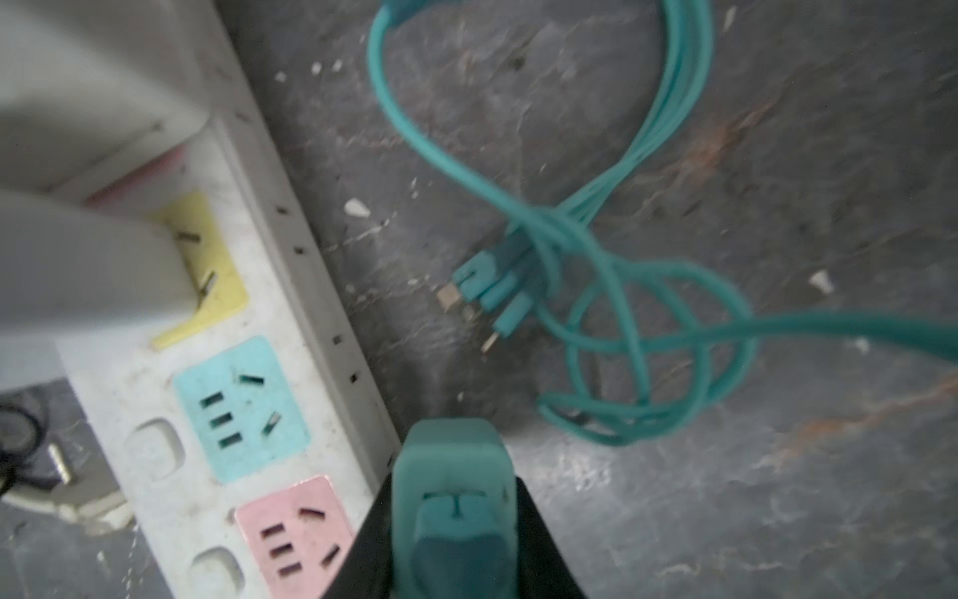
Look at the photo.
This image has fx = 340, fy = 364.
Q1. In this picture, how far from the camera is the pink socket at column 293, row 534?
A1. Depth: 9.7 cm.

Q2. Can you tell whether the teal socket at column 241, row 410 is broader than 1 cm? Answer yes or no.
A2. Yes.

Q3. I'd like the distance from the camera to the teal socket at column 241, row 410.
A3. Roughly 9.6 cm.

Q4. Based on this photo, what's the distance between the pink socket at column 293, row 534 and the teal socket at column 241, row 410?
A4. I'd say 3.7 cm.

